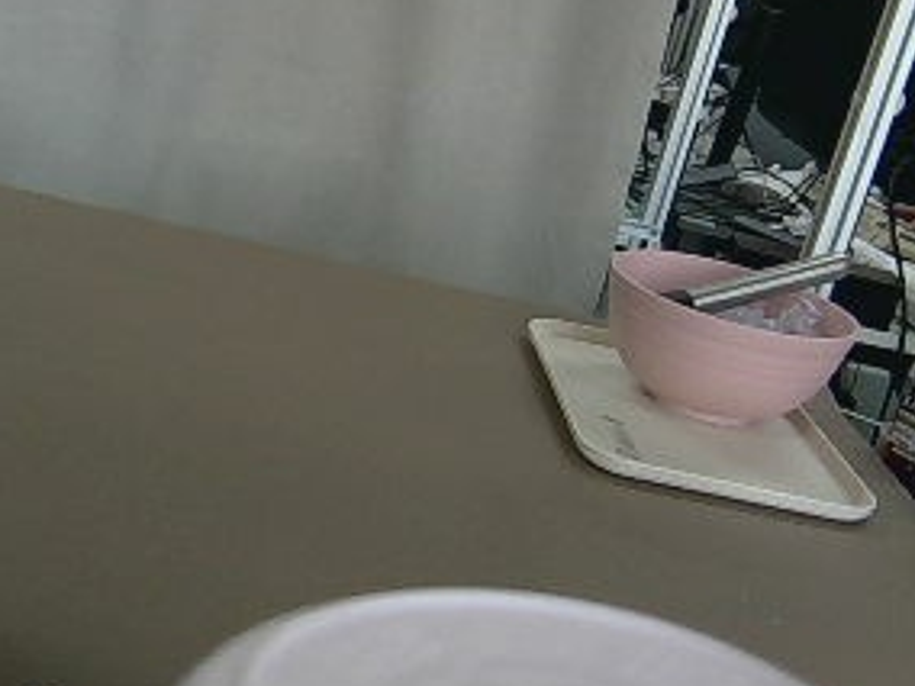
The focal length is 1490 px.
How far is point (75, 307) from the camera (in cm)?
111.0
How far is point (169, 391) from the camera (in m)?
1.000
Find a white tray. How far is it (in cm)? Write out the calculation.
Pixel: (784, 465)
Opposite edges: (549, 377), (872, 507)
Span in the image = sqrt((872 - 549)**2 + (507 - 377)**2) = 348 px
Physical span ~ 25.6 cm
Depth = focal length * physical span / span in the image = 1490 * 25.6 / 348 = 109.6 cm
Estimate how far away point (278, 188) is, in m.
1.981
